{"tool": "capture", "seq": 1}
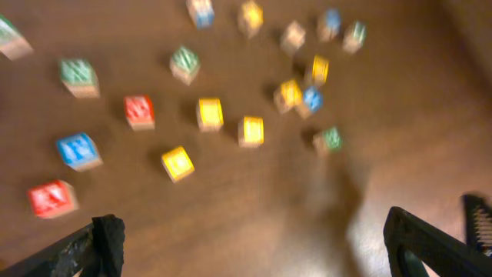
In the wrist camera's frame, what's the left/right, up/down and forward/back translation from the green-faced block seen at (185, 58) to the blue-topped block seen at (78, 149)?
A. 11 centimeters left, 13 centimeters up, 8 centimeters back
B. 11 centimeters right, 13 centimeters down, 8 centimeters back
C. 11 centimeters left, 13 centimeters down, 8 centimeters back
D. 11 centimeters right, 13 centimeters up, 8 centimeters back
C
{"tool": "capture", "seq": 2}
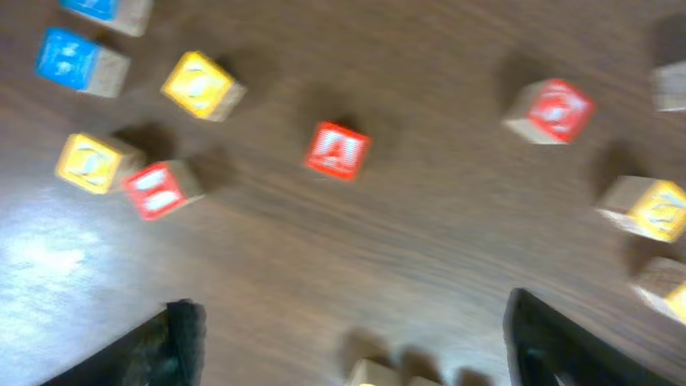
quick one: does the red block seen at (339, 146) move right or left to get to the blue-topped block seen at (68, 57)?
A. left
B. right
A
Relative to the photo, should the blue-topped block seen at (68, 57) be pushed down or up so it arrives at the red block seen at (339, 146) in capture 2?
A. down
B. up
A
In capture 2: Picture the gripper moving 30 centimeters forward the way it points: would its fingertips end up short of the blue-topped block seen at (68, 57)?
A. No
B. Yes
A
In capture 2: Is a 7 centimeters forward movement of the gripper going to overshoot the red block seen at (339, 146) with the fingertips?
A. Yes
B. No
B
